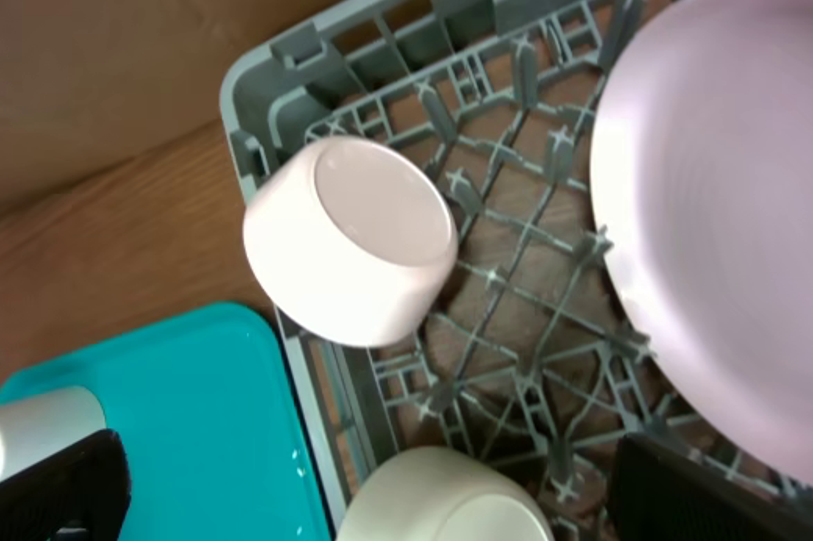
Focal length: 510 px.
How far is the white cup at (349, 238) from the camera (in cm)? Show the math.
Real size: about 10.3 cm
Edges: (276, 172), (427, 309)
Size in pixels = sqrt((427 - 276)^2 + (309 - 172)^2) = 204 px
Distance from the camera = focal length * real size / size in pixels = 510 * 10.3 / 204 = 25.8 cm
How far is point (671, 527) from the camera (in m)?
0.077
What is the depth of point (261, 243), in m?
0.249
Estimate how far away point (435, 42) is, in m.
0.318
